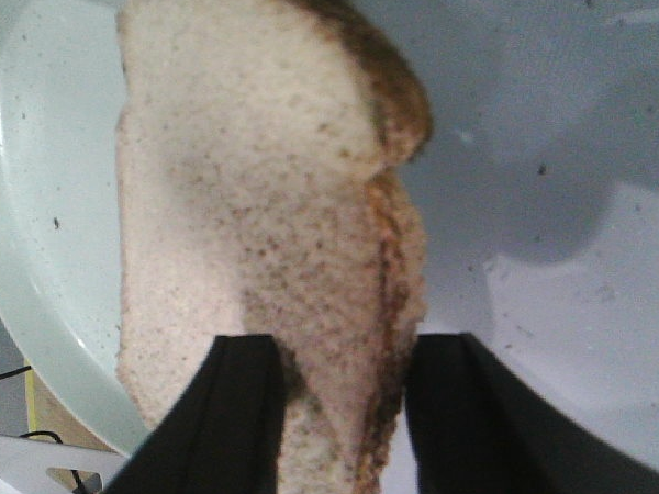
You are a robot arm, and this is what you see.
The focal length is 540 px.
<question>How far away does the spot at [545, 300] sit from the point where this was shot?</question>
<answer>The spot at [545, 300] is at a depth of 4.6 inches.</answer>
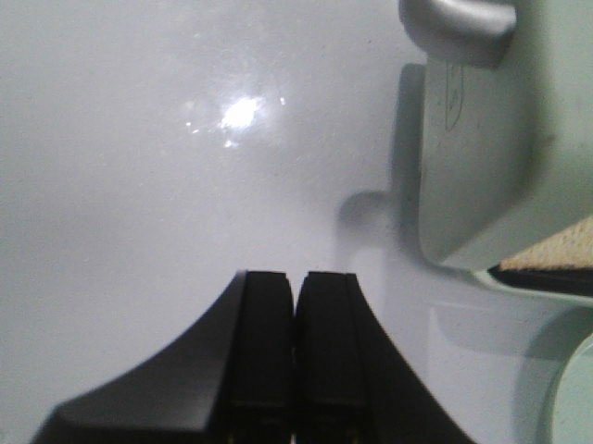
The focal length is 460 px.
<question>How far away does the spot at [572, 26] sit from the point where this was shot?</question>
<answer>The spot at [572, 26] is at a depth of 5.8 inches.</answer>
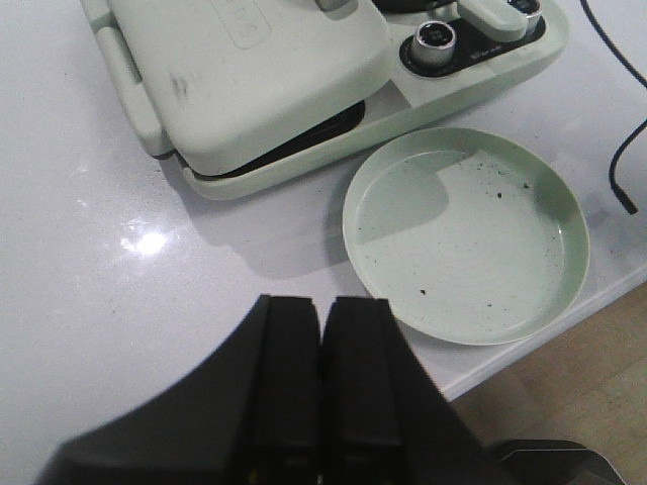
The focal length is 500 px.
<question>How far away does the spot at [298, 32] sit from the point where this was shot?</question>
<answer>The spot at [298, 32] is at a depth of 13.2 inches.</answer>
